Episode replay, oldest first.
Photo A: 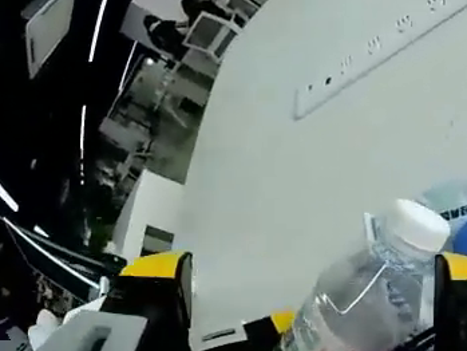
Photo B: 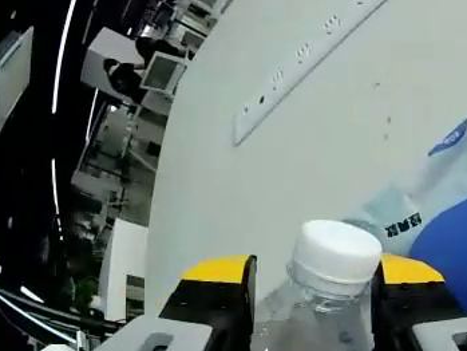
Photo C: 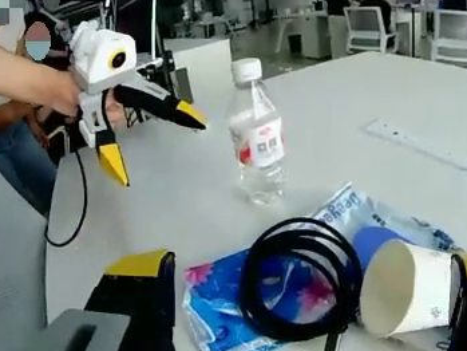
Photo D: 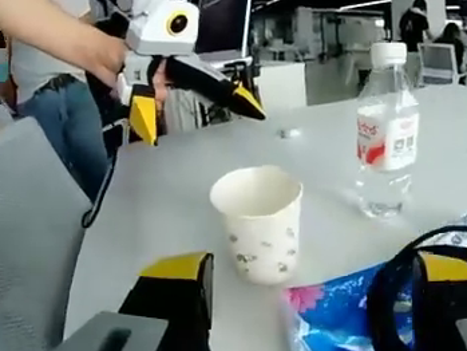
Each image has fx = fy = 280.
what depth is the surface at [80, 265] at About 0.27 m.
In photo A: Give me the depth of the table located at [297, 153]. Its depth is about 0.31 m.
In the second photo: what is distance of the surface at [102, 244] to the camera The depth is 4.59 m.
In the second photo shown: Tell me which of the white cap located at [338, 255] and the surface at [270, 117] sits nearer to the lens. The nearer one is the white cap located at [338, 255].
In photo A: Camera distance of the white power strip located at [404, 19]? I'd say 0.21 m.
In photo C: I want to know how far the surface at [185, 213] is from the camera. Its depth is about 0.37 m.
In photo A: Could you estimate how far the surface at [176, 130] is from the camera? Estimated at 5.05 m.
